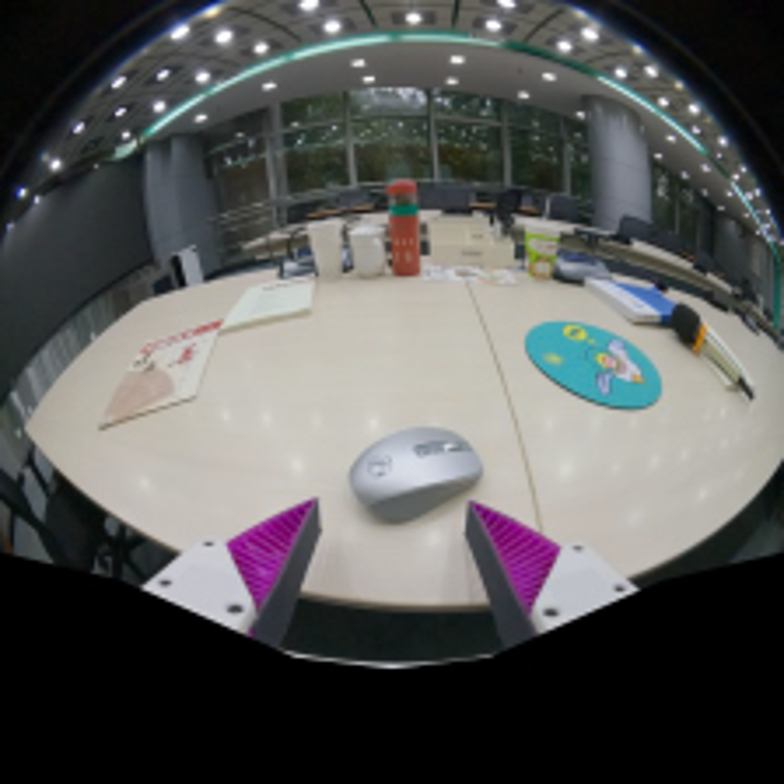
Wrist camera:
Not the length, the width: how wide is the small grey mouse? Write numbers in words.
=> fifty-nine millimetres
